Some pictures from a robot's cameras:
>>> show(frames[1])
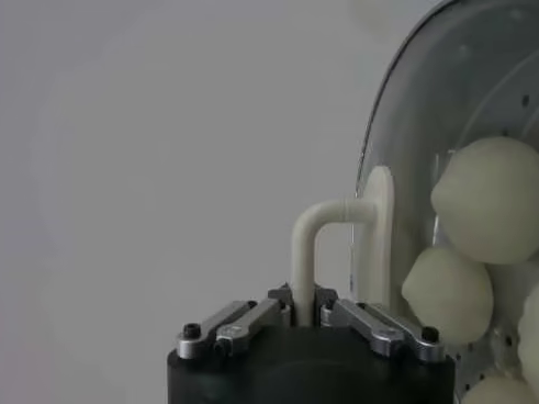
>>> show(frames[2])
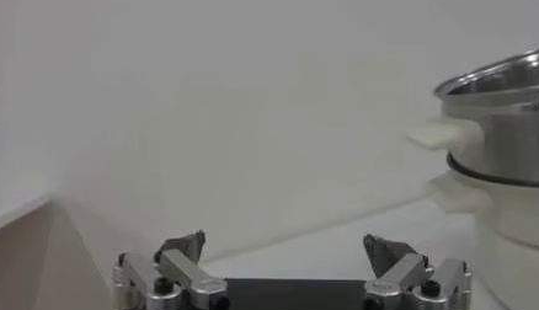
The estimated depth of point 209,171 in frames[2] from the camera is 721 mm.
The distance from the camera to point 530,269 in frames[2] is 342 mm.
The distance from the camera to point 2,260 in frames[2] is 772 mm.
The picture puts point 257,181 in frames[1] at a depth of 500 mm.
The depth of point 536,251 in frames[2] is 329 mm.
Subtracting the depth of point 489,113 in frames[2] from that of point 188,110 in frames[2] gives 384 mm.
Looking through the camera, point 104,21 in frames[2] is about 677 mm away.
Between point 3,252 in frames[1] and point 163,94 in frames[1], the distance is 295 mm.
